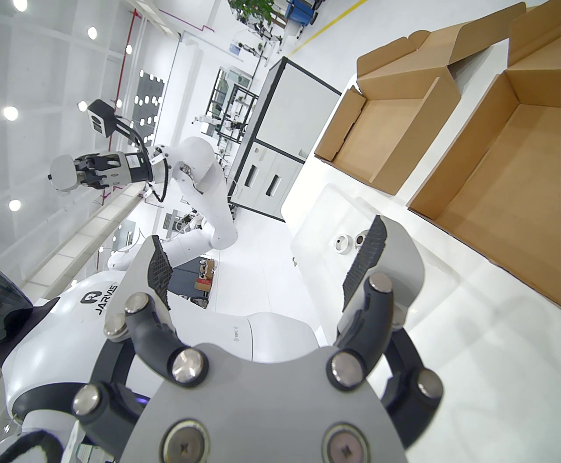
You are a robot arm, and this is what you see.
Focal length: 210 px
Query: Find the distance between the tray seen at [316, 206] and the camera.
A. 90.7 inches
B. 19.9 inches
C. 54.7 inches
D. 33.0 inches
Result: B
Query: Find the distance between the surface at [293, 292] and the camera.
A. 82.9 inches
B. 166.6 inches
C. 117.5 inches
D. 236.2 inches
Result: A
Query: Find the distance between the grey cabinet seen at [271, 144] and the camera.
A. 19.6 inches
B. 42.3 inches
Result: B
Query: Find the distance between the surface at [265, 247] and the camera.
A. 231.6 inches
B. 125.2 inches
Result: B
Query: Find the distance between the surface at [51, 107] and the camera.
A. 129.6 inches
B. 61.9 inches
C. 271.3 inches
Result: A
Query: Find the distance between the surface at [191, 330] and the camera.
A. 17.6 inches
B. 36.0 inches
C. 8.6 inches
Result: A
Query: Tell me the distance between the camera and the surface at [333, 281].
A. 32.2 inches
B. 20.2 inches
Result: B
